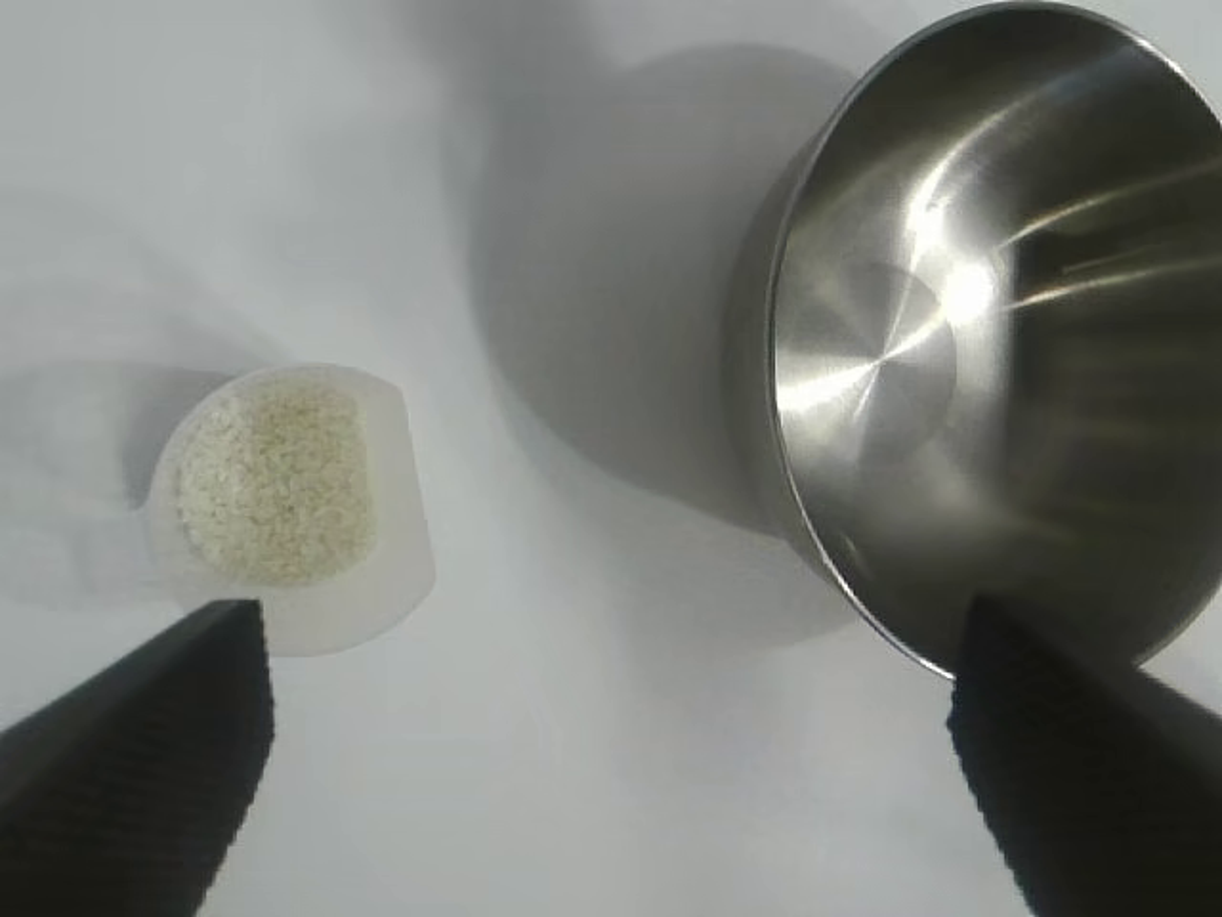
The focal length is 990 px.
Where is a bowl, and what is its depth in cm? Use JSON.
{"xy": [974, 333], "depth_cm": 38.0}
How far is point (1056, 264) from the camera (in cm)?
36.3
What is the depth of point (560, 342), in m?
0.349
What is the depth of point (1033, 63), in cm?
30.6
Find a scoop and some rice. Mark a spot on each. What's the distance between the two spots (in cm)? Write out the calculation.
Scoop: at (329, 616), depth ≈ 29.1 cm
Rice: at (273, 467), depth ≈ 29.3 cm
Offset across the image ≈ 4.7 cm
Depth offset = 29.3 - 29.1 = 0.2 cm
Total distance = √(offset across the image² + depth offset²) = √(4.7² + 0.2²) = 4.7 cm
